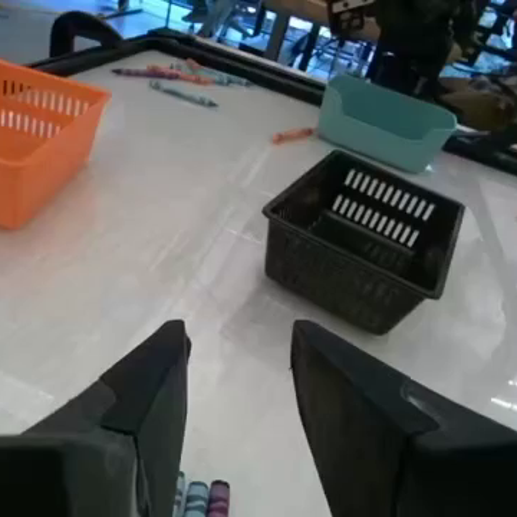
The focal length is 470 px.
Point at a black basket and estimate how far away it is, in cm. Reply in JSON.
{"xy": [362, 229], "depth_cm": 39.7}
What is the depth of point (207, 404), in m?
0.230
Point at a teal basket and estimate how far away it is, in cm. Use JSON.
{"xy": [398, 119], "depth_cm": 58.1}
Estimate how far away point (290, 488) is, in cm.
20.3
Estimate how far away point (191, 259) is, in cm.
32.5
